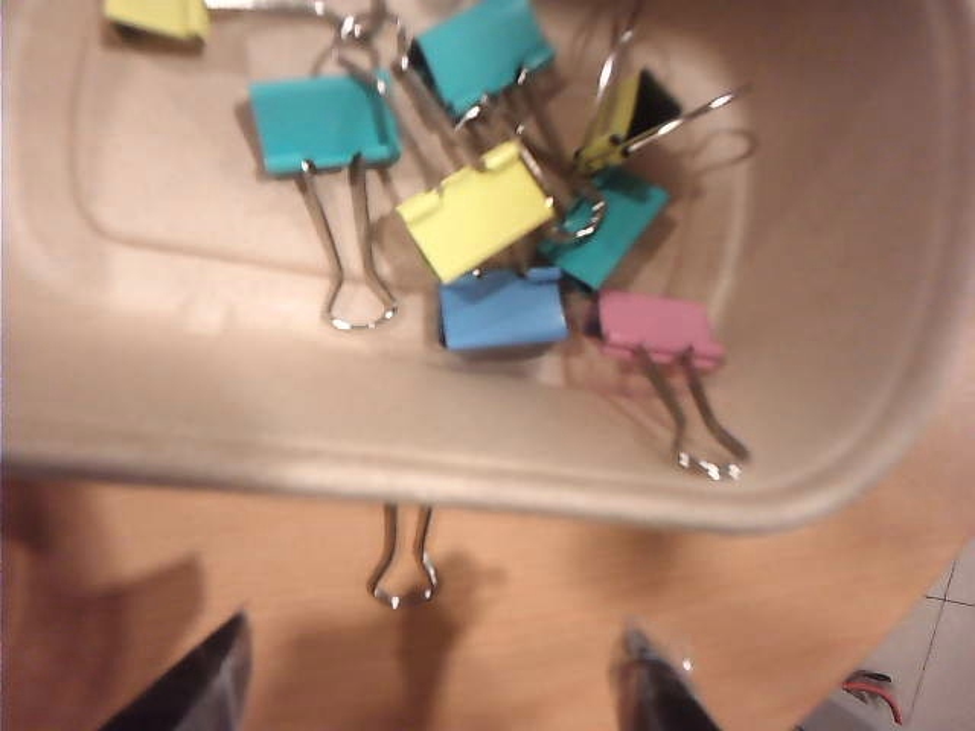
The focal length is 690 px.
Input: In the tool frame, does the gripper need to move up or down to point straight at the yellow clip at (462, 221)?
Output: In gripper coordinates, the vertical direction toward the yellow clip at (462, 221) is up.
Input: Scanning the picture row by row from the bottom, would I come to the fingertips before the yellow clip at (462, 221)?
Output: Yes.
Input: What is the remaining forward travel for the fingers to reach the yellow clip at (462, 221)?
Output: The fingertips would draw level with the yellow clip at (462, 221) after a forward move of 6.1 cm.
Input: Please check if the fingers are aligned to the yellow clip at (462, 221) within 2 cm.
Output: No
